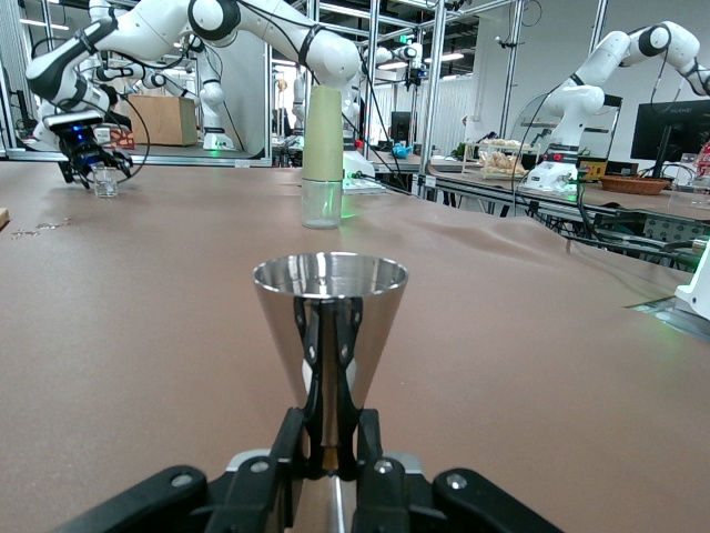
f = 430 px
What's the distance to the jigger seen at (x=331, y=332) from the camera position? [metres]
Somewhere near 0.110 metres.
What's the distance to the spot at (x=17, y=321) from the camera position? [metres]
Somewhere near 0.346 metres.
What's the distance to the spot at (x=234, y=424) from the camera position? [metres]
Somewhere near 0.243 metres.
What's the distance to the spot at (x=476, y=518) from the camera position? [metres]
Somewhere near 0.096 metres.
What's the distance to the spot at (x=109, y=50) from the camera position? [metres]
Somewhere near 1.006 metres.
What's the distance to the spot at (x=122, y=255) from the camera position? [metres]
Somewhere near 0.531 metres.
